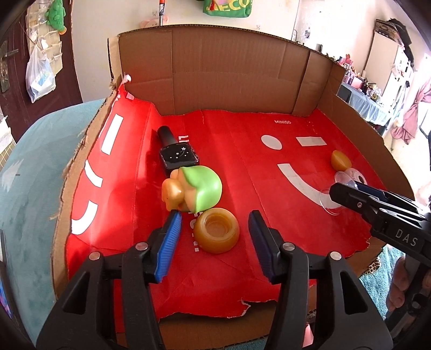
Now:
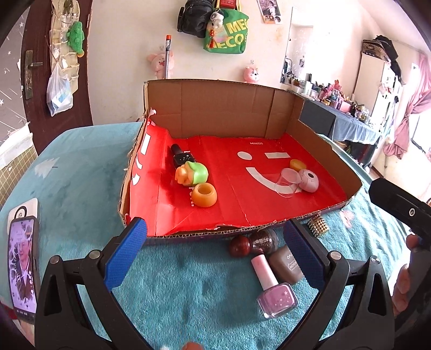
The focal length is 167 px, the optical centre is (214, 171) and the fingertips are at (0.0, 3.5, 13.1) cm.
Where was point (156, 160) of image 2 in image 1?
[130, 160]
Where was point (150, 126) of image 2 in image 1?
[124, 101]
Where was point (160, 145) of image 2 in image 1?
[139, 130]
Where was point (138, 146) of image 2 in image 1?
[93, 143]
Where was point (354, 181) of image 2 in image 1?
[404, 186]
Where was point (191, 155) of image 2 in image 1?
[190, 146]
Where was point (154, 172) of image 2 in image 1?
[124, 188]
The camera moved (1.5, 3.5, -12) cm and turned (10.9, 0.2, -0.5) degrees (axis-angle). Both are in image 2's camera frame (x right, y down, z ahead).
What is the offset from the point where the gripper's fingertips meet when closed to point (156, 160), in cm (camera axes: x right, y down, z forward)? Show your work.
Match in image 1: (130, 160)
Lens distortion: small
Without the rotation = (130, 160) rotated by (-10.9, -0.2, 0.5) degrees = (129, 191)
Disparity in y = 191 - 160 = 31 px
Pixels from centre = 191 - 171 = 20 px
Depth = (focal length * move down - pixels from centre * move ahead) / disparity = (167 * 3.5 - 20 * (-12)) / 31 = (584.5 - (-240)) / 31 = 824.5 / 31 = 26.6 cm
Right of the camera: about -9.6 cm
Down from the camera: about -1.9 cm
From the fingertips = (right, down, depth) - fingertips = (-9.6, -1.9, 26.6) - (0.0, 3.5, 13.1) = (-9.6, -5.4, 13.5) cm
If I closed now, would that point be between the fingertips? no
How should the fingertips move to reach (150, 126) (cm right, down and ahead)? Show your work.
Match in image 1: (124, 101)
Lens distortion: too large to triangulate
Estimated depth: about 31.2 cm
Right of the camera: about -12.8 cm
Down from the camera: about -9.2 cm
From the fingertips = (right, down, depth) - fingertips = (-12.8, -9.2, 31.2) - (0.0, 3.5, 13.1) = (-12.8, -12.7, 18.1) cm
If I closed now, would that point be between the fingertips? no
